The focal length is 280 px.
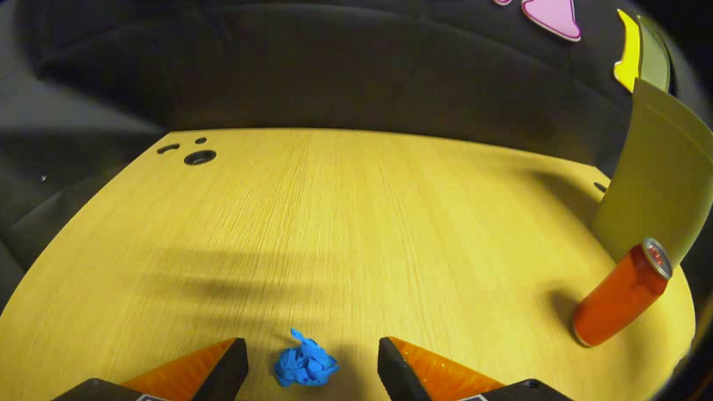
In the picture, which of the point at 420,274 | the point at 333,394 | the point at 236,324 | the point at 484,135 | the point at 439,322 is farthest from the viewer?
the point at 484,135

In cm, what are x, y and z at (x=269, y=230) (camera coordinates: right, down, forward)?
(-7.8, 3.1, 24.1)

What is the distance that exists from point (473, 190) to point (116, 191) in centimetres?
47.8

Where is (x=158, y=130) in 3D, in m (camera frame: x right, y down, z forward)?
(-0.354, -0.158, 0.399)

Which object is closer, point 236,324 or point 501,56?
point 236,324

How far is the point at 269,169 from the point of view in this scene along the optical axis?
33.5cm

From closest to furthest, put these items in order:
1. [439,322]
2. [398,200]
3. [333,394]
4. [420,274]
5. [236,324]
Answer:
1. [333,394]
2. [236,324]
3. [439,322]
4. [420,274]
5. [398,200]

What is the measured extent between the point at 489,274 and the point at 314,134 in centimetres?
35.0

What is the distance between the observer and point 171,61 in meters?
0.307

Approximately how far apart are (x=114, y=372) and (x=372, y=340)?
18.5 cm

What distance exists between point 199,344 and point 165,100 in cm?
43.2

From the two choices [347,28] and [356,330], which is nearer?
[356,330]

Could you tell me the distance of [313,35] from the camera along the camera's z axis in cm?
32.3

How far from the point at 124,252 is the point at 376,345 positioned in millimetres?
238

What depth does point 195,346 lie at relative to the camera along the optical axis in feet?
0.441

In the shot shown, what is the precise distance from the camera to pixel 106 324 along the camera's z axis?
12.3 cm

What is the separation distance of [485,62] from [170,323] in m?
0.538

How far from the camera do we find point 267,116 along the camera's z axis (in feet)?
1.390

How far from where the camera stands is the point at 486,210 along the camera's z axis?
0.316 m

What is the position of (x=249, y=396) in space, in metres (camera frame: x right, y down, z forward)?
(-0.057, 0.130, 0.115)

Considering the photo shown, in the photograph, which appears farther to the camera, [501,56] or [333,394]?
[501,56]

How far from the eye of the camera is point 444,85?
39.7 centimetres

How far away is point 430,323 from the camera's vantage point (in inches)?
7.09
